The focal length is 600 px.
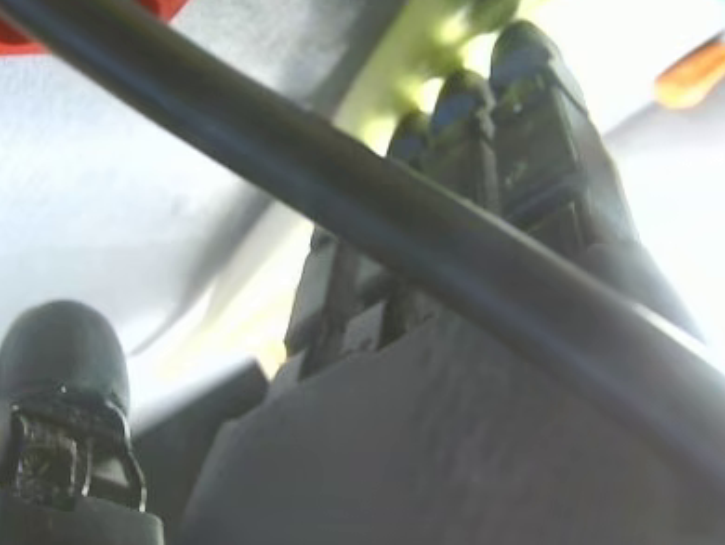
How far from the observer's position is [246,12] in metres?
0.134

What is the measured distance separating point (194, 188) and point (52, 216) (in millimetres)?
48

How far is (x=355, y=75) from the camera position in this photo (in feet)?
0.585

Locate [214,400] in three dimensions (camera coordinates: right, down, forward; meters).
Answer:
(-0.211, 0.182, 0.862)

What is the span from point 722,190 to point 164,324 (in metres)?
0.429

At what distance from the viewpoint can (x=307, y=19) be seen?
0.148m

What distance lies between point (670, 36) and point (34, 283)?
0.329 metres

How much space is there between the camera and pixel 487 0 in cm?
13.9

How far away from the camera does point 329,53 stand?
167 mm

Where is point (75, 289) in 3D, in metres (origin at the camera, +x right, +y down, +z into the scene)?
(-0.118, 0.007, 0.242)

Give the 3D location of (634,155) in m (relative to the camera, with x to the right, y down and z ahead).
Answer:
(0.222, -0.097, 0.503)

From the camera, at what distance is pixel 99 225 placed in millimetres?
200

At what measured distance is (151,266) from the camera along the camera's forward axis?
26.0cm

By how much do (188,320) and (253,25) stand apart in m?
0.275

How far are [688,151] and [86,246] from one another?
45.8 cm

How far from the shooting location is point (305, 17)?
0.482 feet

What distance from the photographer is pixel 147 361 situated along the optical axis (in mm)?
441
